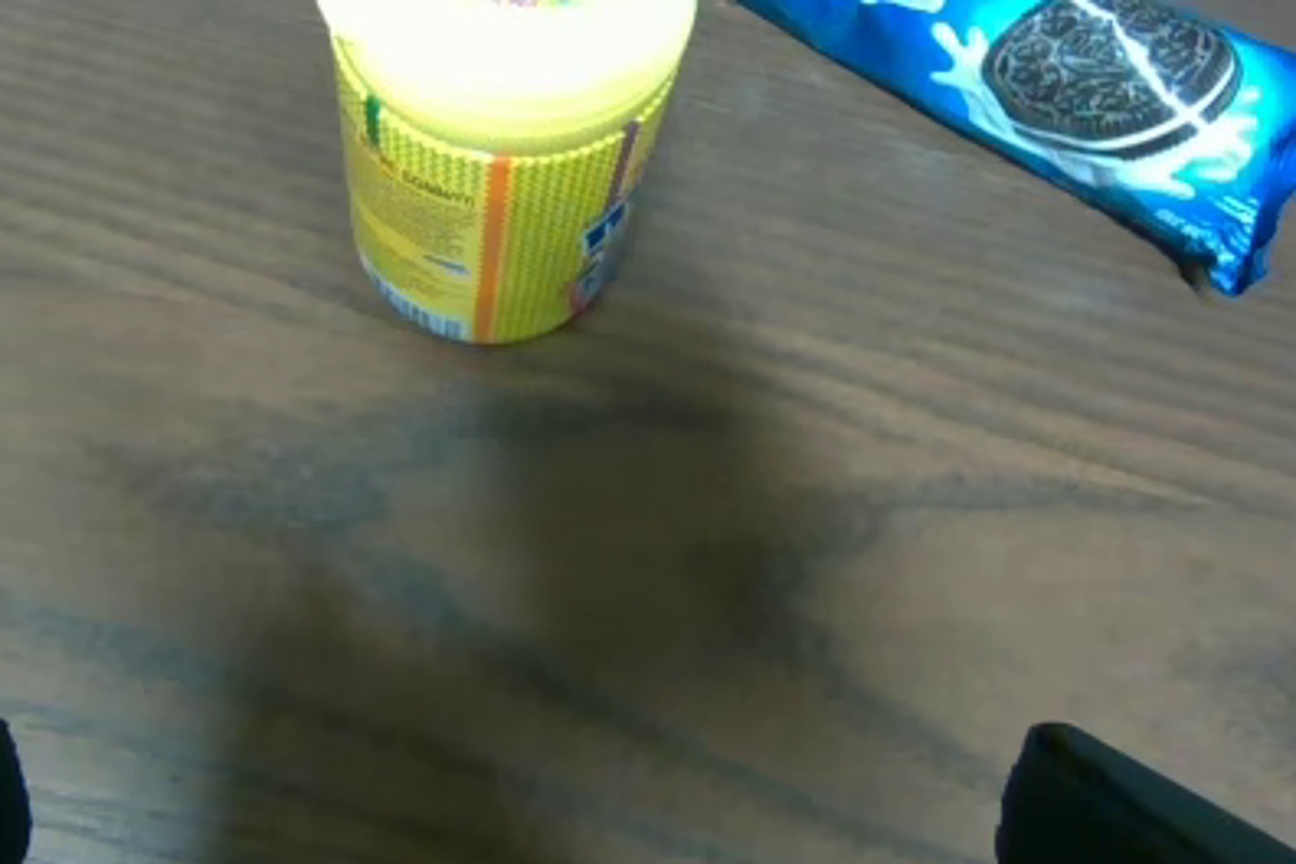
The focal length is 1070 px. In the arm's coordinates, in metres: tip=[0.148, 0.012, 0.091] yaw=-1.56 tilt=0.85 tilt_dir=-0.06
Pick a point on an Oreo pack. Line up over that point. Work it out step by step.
Oreo pack: pixel (990, 21)
Going straight down, the gripper lands at: (454, 807)
Offset right in the picture ~ 0.110 m
Offset up in the picture ~ 0.158 m
Picture right, in the arm's axes = (cos(yaw), sin(yaw)) = (cos(-1.56), sin(-1.56)) = (0.011, -1.000)
Picture up, in the arm's axes = (-sin(yaw), cos(yaw)) = (1.000, 0.011)
Move = offset right * picture right + offset up * picture up = 0.110 * (0.011, -1.000) + 0.158 * (1.000, 0.011) = (0.159, -0.108) m
Goal = tip + move = (0.148, 0.012) + (0.159, -0.108) = (0.307, -0.096) m
Length of the move = sqrt(0.159**2 + (-0.108)**2) = 0.192 m
Lined up before the move (within 0.02 m)? 0.192 >= 0.02, so no
